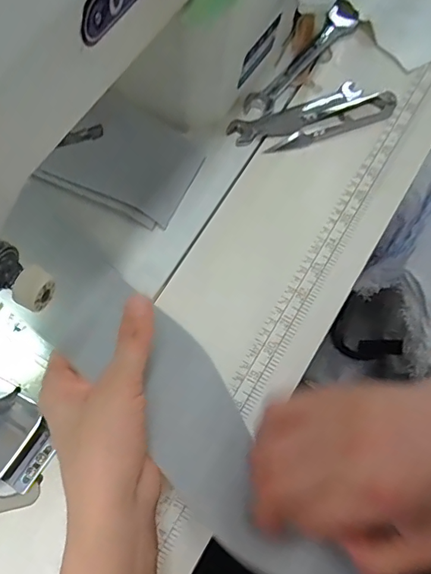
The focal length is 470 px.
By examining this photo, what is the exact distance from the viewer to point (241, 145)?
0.441 metres

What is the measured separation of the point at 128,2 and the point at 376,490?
0.247 meters

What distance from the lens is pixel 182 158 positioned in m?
0.421

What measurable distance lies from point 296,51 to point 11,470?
42.9 cm

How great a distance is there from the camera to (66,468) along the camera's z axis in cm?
21.9

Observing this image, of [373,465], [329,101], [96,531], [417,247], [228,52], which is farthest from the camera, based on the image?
[417,247]

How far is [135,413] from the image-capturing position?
0.236m

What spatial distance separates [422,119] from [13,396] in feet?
1.366

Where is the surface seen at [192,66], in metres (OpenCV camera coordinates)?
(-0.021, -0.144, 0.377)

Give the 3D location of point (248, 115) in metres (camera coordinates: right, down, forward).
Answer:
(0.021, -0.133, 0.451)

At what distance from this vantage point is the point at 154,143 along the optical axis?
0.417 metres

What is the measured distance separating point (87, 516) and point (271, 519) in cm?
10.2

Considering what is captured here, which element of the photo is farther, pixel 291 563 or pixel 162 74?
pixel 162 74

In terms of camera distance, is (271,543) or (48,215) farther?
(48,215)

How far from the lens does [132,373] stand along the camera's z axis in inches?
9.69

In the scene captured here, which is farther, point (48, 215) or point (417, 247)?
point (417, 247)

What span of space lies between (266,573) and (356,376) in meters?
0.853

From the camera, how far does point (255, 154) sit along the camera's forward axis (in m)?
0.444

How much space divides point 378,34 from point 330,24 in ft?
0.140

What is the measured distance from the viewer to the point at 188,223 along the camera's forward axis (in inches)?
15.64

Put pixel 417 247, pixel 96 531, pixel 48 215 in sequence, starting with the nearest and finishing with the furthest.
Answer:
1. pixel 96 531
2. pixel 48 215
3. pixel 417 247

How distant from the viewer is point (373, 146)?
46.2cm

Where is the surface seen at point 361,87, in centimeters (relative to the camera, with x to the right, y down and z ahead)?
(11.3, -15.3, 47.0)
